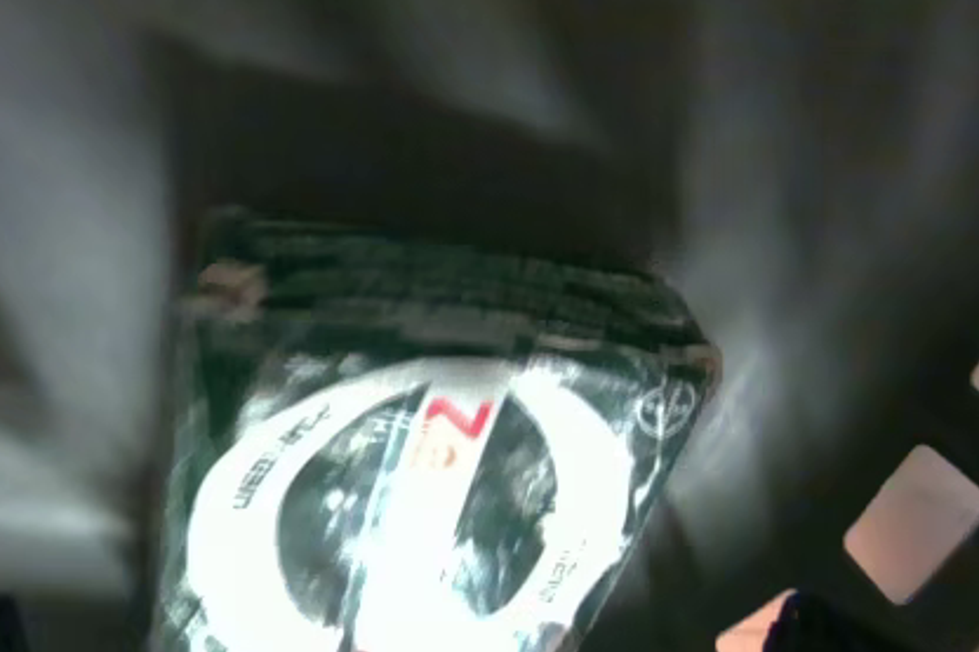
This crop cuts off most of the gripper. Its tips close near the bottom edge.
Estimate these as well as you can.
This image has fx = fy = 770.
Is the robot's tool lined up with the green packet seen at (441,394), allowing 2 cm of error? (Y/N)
N
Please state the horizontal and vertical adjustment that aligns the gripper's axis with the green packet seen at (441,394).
right: 0.7 cm, up: 3.2 cm
